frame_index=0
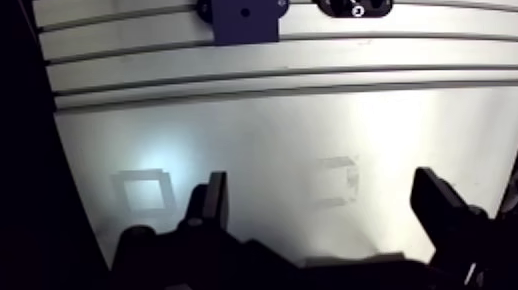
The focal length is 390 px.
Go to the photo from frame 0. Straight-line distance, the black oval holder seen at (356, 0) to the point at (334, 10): 0.03m.
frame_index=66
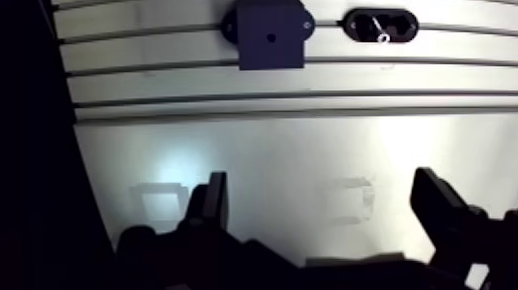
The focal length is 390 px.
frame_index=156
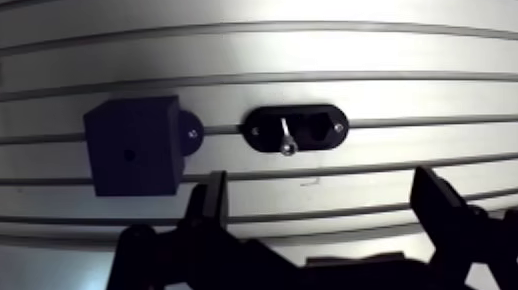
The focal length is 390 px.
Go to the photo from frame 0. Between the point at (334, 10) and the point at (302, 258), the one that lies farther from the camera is the point at (302, 258).
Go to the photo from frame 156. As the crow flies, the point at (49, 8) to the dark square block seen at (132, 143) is 0.18m.
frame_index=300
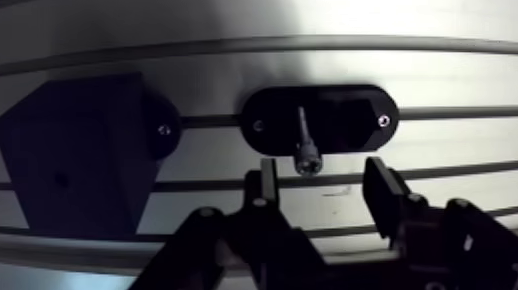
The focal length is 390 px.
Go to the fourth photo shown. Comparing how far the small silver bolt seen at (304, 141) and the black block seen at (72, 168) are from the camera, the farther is the small silver bolt.
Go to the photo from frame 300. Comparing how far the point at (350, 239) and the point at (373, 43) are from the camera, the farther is the point at (350, 239).
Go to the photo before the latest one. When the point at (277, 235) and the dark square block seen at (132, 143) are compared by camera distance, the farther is the point at (277, 235).
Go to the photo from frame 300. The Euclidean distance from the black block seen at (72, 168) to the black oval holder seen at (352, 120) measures 0.17m.
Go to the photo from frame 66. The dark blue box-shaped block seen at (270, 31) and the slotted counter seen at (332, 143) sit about 0.21m from each other.
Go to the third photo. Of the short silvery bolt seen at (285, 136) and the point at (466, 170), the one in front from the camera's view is the short silvery bolt seen at (285, 136).
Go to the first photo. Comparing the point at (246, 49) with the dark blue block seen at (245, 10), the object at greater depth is the point at (246, 49).
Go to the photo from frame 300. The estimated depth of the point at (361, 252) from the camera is 0.31m.
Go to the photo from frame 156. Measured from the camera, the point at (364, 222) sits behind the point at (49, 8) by 0.09m.
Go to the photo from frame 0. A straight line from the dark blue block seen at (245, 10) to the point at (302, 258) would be 0.47m long.
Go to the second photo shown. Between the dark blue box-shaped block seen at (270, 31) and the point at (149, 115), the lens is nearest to the dark blue box-shaped block seen at (270, 31).
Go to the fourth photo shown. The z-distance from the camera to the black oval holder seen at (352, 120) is 0.24m.
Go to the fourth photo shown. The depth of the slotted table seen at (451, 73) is 0.24m.
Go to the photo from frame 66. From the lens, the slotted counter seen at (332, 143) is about 0.55m away.
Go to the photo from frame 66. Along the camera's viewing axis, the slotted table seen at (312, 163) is 0.57m out.
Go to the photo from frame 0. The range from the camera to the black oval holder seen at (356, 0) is 0.45m.
